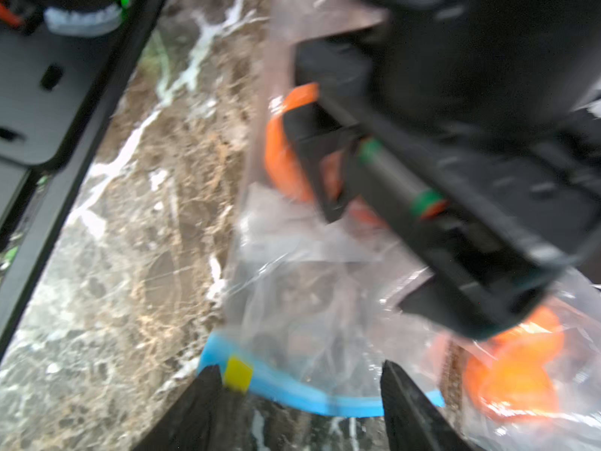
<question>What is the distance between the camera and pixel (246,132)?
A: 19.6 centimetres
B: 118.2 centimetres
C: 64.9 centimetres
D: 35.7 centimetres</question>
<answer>A</answer>
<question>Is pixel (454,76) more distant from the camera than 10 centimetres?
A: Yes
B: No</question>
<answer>B</answer>
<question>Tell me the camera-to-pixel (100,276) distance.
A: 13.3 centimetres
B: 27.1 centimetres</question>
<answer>A</answer>
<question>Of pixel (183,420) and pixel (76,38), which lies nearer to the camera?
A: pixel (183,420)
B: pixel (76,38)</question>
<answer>A</answer>
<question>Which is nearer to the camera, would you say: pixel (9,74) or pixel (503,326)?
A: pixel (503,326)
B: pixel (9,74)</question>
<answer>A</answer>
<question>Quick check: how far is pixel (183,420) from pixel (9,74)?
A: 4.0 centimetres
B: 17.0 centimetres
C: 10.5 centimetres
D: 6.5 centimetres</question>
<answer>B</answer>
